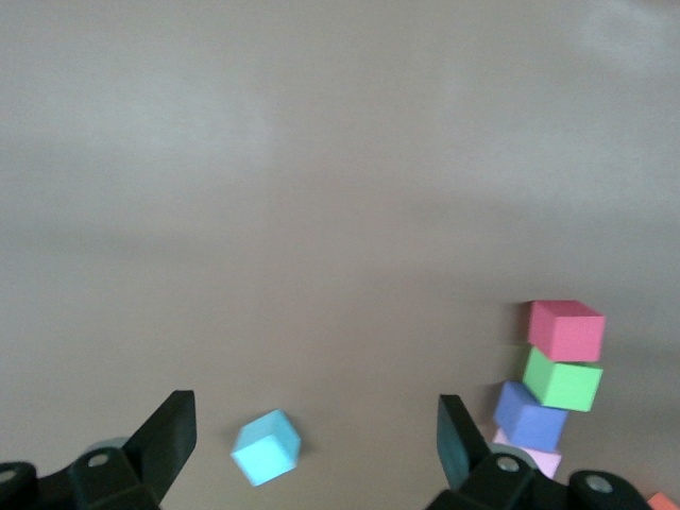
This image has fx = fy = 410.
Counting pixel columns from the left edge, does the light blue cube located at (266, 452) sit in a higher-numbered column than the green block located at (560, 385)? no
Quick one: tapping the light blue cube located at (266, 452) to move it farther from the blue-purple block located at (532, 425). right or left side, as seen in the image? right
